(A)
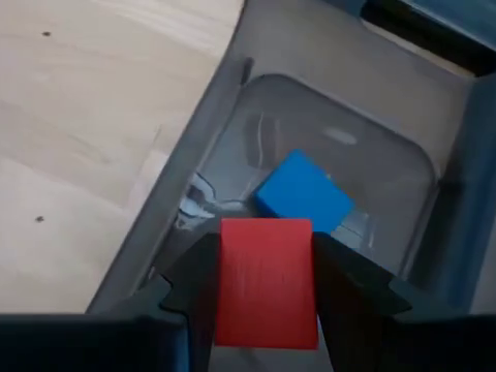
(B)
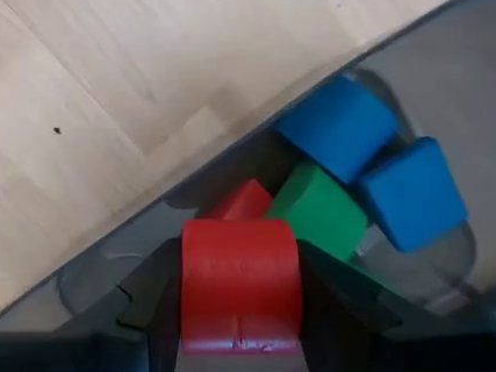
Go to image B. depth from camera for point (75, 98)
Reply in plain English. About 5.9 inches.
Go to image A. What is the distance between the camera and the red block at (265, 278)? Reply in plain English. Its depth is about 3.7 inches.
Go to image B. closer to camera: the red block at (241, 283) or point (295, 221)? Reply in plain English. The red block at (241, 283) is in front.
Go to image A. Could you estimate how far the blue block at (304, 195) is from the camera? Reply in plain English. About 6.1 inches.
